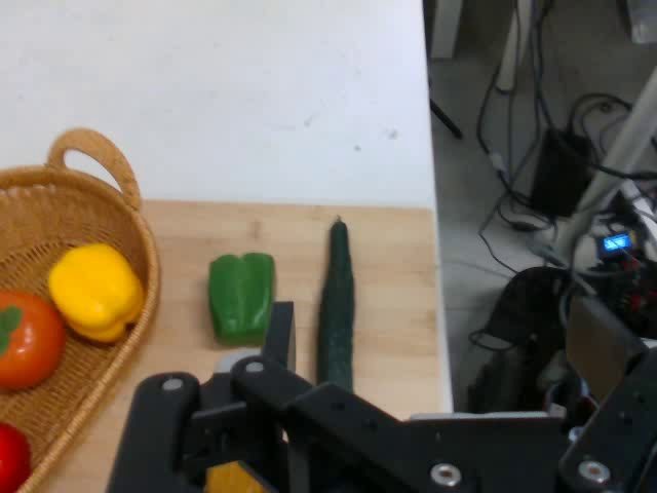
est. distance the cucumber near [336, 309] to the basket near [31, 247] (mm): 315
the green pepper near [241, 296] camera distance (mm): 554
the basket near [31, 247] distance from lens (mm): 630
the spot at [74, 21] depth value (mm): 826
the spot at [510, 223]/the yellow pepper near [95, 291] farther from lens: spot at [510, 223]
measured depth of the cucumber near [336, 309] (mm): 580
